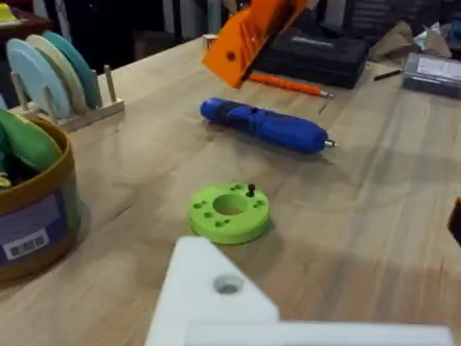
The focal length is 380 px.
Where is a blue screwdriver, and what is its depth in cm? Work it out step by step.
Location: (283, 130)
Opposite edges: (202, 104), (335, 146)
Apparent size = √((335 - 202)² + (146 - 104)²) = 139 px
True size ≈ 21.5 cm
Depth = focal length × true size / apparent size = 380 × 21.5 / 139 = 58.8 cm
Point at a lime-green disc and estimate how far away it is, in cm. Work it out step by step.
Location: (230, 215)
Opposite edges: (188, 213), (269, 213)
Apparent size = 269 - 188 = 81 px
True size ≈ 8.5 cm
Depth = focal length × true size / apparent size = 380 × 8.5 / 81 = 39.9 cm
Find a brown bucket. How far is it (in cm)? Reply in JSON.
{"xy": [12, 228], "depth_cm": 29.9}
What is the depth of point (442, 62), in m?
0.886
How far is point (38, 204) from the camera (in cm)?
30.6
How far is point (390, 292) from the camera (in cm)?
36.2
